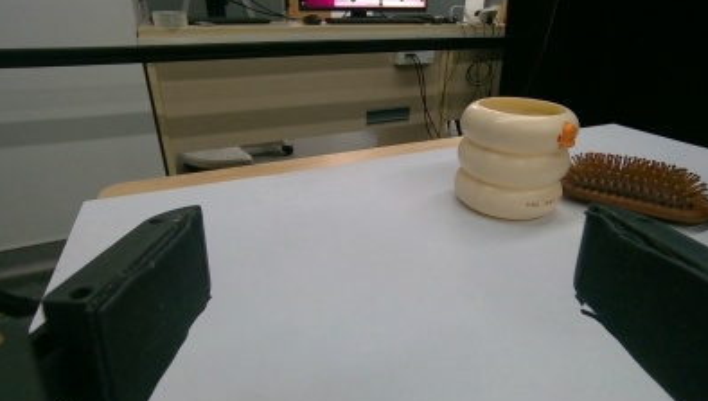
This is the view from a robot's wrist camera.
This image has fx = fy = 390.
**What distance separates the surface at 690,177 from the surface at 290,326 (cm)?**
40 centimetres.

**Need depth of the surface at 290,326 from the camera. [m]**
0.25 metres.

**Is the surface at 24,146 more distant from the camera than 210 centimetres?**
Nope.

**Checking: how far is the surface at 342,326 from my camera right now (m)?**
0.25 metres.

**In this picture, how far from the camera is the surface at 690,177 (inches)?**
15 inches.

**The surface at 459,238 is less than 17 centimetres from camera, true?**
Nope.

